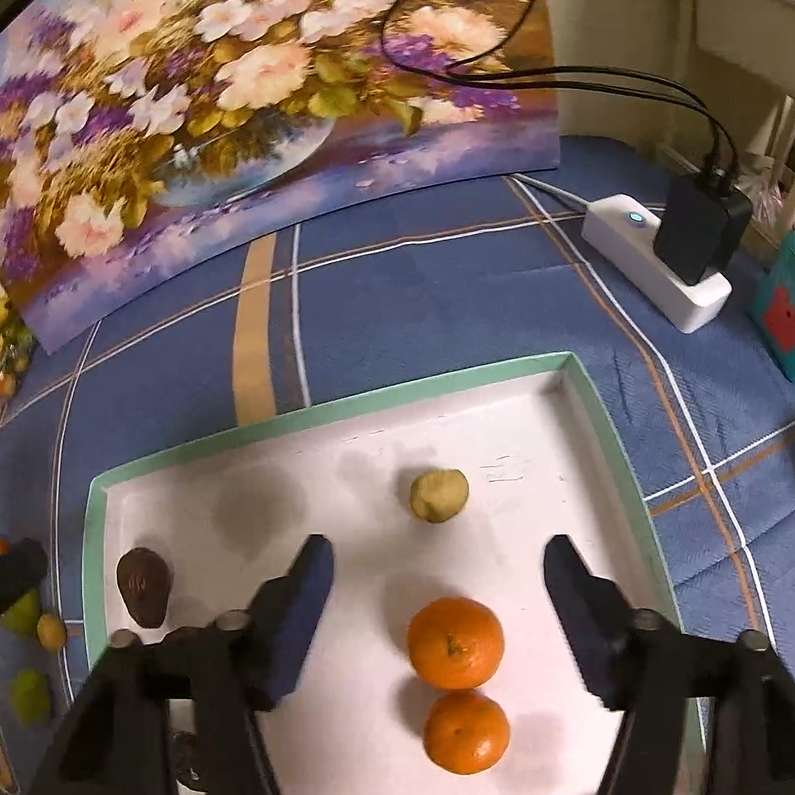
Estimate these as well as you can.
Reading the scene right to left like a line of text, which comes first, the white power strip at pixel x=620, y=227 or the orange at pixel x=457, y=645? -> the white power strip
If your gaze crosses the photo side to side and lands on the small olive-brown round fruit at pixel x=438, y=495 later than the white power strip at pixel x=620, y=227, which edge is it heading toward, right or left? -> left
